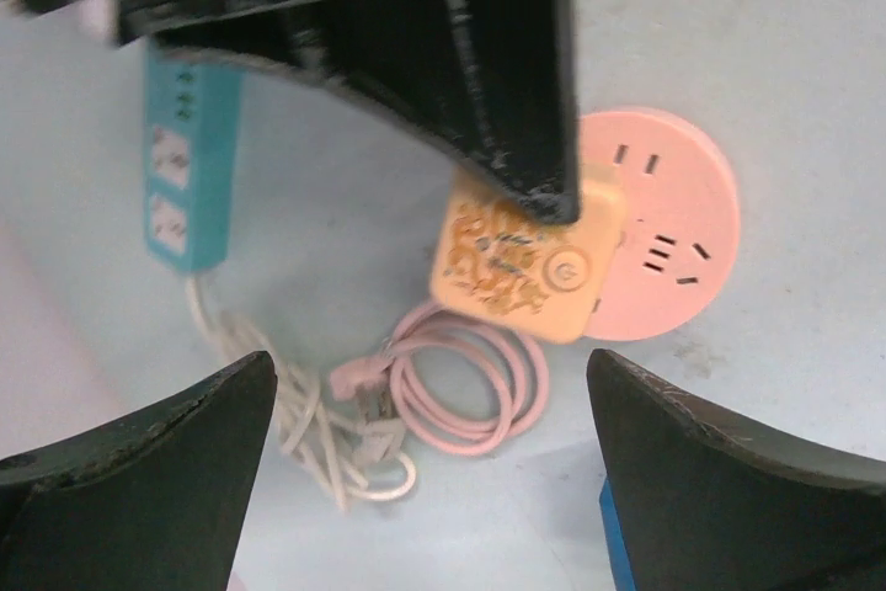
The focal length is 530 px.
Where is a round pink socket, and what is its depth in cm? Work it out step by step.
Pixel: (679, 243)
Edge pixels: (657, 111), (664, 332)
Span in pixels = √((664 − 657)² + (332 − 111)²) = 221 px
Physical span ≈ 9.3 cm
Distance from the camera = focal length × physical span ÷ span in pixels = 530 × 9.3 ÷ 221 = 22.3 cm
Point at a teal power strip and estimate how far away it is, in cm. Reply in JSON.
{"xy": [191, 89], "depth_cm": 30.4}
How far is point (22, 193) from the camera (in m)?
0.497
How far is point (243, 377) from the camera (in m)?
0.124
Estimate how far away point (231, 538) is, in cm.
11.8
